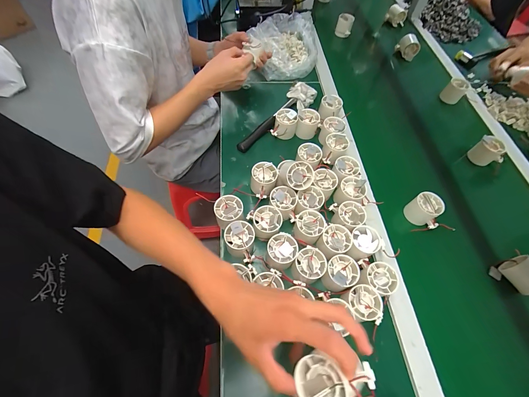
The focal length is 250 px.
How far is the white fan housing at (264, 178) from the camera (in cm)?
52.5
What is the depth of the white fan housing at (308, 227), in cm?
47.7
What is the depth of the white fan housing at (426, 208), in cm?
52.7
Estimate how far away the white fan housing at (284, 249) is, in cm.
45.6
